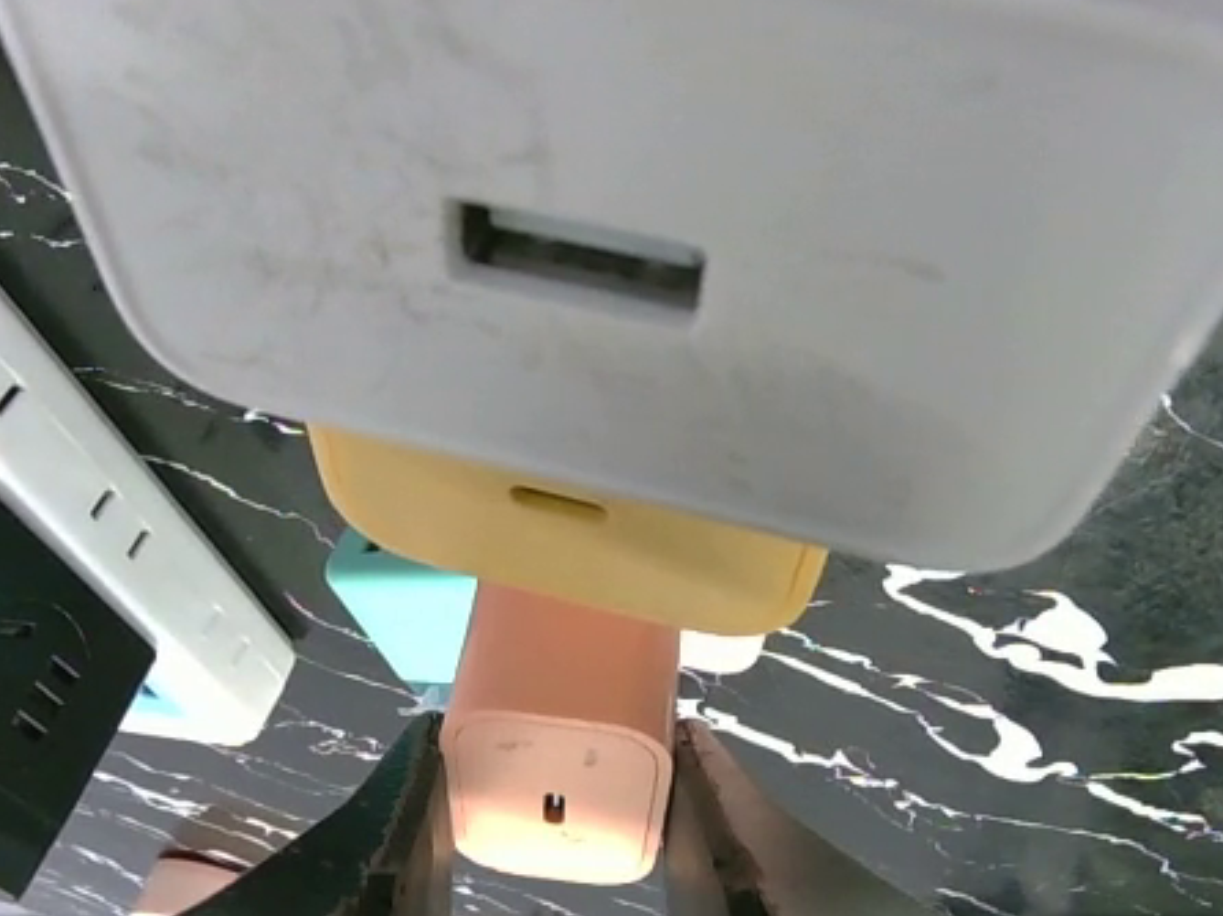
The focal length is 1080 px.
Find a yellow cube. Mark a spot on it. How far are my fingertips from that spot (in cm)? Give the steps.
Where the fingertips would meet: at (562, 738), depth ≈ 14.9 cm
Yellow cube: at (629, 558), depth ≈ 8.8 cm
Ahead = object depth - fingertip depth = 8.8 - 14.9 = -6.1 cm
Right of the fingertips ≈ 0.6 cm
Down from the fingertips ≈ -2.3 cm
Distance = √(ahead² + right² + down²) = √((-6.1)² + 0.6² + (-2.3)²) = 6.5 cm
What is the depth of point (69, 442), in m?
0.209
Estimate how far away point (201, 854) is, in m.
0.492
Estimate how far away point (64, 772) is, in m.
0.213
